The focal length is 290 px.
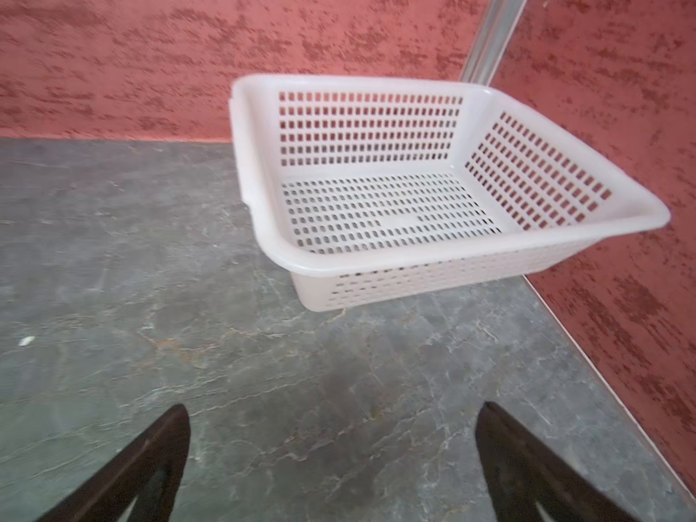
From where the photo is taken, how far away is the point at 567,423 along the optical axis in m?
0.240

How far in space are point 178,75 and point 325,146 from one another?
0.210 metres

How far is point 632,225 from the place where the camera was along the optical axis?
23.8 cm

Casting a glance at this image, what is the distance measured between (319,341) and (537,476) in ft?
0.606

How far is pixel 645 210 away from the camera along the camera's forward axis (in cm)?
26.8

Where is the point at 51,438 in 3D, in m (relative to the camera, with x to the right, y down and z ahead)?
(-0.181, 0.101, 0.169)

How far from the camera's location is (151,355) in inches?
8.26

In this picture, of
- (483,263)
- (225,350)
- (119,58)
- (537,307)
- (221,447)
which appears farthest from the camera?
(119,58)

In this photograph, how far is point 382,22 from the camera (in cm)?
38.2

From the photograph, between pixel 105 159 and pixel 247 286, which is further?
pixel 105 159

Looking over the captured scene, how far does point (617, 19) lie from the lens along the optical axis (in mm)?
295

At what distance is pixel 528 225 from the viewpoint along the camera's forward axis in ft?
1.193

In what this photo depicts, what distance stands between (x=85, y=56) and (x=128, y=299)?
11.98 inches

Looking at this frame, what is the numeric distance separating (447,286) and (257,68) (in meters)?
0.353

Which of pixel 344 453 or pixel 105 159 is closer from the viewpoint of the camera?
pixel 344 453

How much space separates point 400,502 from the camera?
7.34 inches

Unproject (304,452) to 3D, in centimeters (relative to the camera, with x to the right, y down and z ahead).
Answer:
(-2.9, 11.7, 19.2)

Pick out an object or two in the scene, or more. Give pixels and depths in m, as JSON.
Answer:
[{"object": "white perforated basket", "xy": [367, 266], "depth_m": 0.161}]
